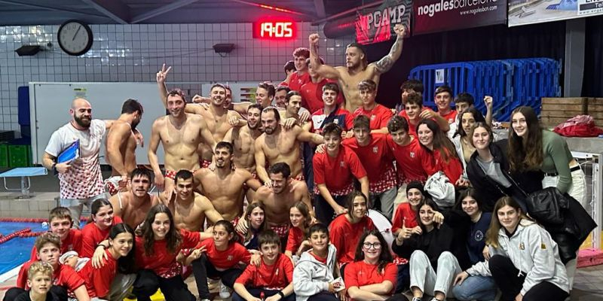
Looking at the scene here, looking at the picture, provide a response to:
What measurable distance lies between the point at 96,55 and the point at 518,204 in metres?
12.0

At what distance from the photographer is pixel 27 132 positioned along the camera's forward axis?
14844mm

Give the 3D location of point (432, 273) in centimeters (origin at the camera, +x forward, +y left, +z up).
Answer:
(554, -117, -111)

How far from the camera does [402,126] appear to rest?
607 cm

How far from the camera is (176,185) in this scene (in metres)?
6.02

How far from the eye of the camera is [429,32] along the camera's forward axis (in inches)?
402

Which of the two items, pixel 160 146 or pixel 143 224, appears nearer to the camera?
pixel 143 224

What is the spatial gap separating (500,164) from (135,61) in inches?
446

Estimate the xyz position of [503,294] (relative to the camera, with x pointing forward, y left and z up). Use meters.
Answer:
(5.35, -1.75, -1.25)

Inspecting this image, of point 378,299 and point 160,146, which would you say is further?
point 160,146

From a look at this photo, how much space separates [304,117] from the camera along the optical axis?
283 inches

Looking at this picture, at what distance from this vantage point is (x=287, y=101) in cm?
762

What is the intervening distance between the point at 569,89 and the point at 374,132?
320 cm

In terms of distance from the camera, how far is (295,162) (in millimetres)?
6875

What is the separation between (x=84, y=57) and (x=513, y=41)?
10.1 metres

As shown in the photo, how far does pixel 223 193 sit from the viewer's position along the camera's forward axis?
6477 millimetres

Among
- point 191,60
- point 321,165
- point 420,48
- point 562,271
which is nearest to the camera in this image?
point 562,271

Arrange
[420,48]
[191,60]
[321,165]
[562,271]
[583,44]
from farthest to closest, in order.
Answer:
[191,60]
[420,48]
[583,44]
[321,165]
[562,271]

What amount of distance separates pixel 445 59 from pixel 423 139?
5347 millimetres

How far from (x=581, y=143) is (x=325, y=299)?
3647 millimetres

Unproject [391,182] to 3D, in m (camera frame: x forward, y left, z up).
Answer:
(6.66, -0.97, -0.35)

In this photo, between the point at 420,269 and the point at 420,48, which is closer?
the point at 420,269

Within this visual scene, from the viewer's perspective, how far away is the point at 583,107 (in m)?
7.61
